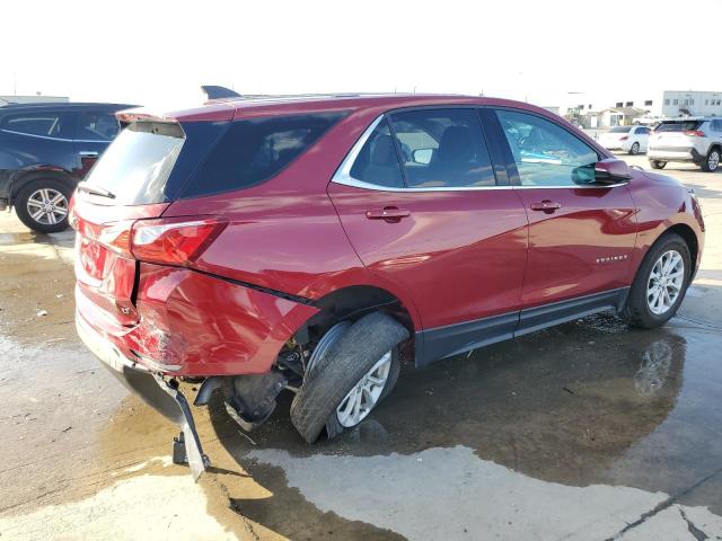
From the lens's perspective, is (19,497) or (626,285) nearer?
(19,497)

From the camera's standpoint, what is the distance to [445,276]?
10.6ft

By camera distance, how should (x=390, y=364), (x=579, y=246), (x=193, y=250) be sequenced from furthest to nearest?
1. (x=579, y=246)
2. (x=390, y=364)
3. (x=193, y=250)

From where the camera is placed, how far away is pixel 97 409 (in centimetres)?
354

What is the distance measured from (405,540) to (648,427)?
1.70 metres

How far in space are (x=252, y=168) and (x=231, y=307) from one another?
25.7 inches

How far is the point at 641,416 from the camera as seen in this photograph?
3406mm

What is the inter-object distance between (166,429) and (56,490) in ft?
2.14

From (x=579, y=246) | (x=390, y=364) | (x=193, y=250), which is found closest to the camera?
(x=193, y=250)

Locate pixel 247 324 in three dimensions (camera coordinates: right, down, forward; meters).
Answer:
(-0.51, 0.24, 2.60)

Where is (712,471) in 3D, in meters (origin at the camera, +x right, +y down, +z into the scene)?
(1.74, 1.00, 2.86)

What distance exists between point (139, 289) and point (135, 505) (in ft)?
3.33

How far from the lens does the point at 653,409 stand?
3486 millimetres

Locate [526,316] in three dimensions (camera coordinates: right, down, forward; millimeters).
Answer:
(1082, 299, 3781)

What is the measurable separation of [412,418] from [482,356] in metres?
1.08

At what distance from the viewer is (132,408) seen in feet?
11.7

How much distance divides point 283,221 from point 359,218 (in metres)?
0.41

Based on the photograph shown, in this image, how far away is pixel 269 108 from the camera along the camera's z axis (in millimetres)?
2807

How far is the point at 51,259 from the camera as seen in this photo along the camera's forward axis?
721 centimetres

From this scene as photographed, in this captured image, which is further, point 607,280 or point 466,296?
point 607,280

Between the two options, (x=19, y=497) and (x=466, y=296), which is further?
(x=466, y=296)

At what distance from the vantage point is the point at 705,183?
15.2 m

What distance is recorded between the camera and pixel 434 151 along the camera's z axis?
11.0ft
